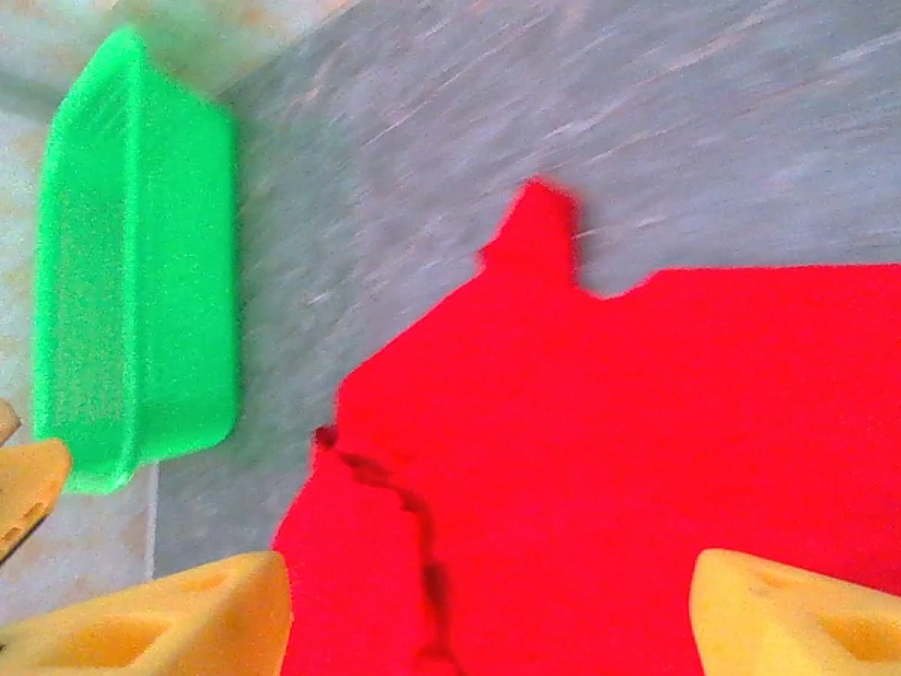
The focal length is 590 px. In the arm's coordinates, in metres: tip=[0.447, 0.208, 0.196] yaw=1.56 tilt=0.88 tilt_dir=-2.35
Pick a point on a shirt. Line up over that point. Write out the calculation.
Shirt: at (647, 437)
Going straight down, the gripper lands at: (783, 487)
Gap right in the image ≈ -0.053 m
Gap up in the image ≈ 0.018 m
Image right, in the arm's axes = (cos(yaw), sin(yaw)) = (cos(1.56), sin(1.56)) = (0.011, 1.000)
Image up, in the arm's axes = (-sin(yaw), cos(yaw)) = (-1.000, 0.011)
Move = gap right * image right + gap up * image up = -0.053 * (0.011, 1.000) + 0.018 * (-1.000, 0.011) = (-0.019, -0.053) m
Target = tip + move = (0.447, 0.208) + (-0.019, -0.053) = (0.428, 0.155) m
Distance to move = sqrt((-0.019)^2 + (-0.053)^2) = 0.056 m
Lined up before the move (within 0.02 m)? 0.056 >= 0.02, so no
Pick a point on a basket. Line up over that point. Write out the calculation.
Basket: at (136, 271)
Going straight down, the gripper lands at: (783, 487)
Gap right in the image ≈ -0.400 m
Gap up in the image ≈ 0.133 m
Image right, in the arm's axes = (cos(yaw), sin(yaw)) = (cos(1.56), sin(1.56)) = (0.011, 1.000)
Image up, in the arm's axes = (-sin(yaw), cos(yaw)) = (-1.000, 0.011)
Move = gap right * image right + gap up * image up = -0.400 * (0.011, 1.000) + 0.133 * (-1.000, 0.011) = (-0.137, -0.399) m
Target = tip + move = (0.447, 0.208) + (-0.137, -0.399) = (0.310, -0.191) m
Distance to move = sqrt((-0.137)^2 + (-0.399)^2) = 0.422 m
Lined up before the move (within 0.02 m)? 0.422 >= 0.02, so no
